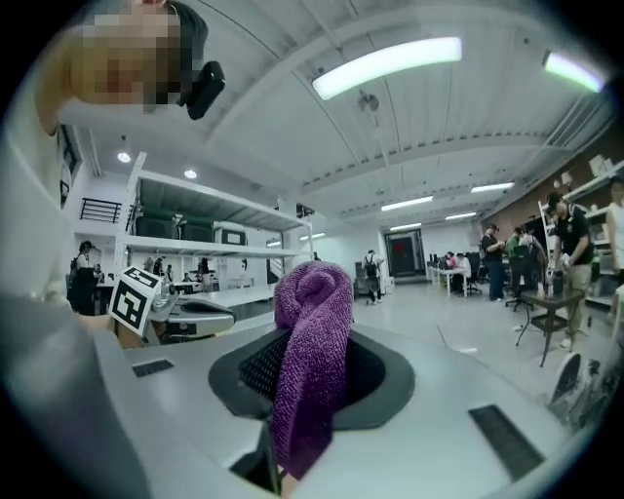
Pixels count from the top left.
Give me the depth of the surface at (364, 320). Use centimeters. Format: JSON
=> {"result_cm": 302.1}
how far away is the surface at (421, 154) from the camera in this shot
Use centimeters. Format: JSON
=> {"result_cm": 175.3}
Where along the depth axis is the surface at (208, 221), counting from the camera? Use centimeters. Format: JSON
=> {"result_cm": 109.8}
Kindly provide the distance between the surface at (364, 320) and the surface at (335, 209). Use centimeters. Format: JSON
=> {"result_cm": 307.8}
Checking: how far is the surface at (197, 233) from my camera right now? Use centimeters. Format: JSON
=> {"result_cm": 98.9}
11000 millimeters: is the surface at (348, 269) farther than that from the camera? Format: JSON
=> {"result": false}
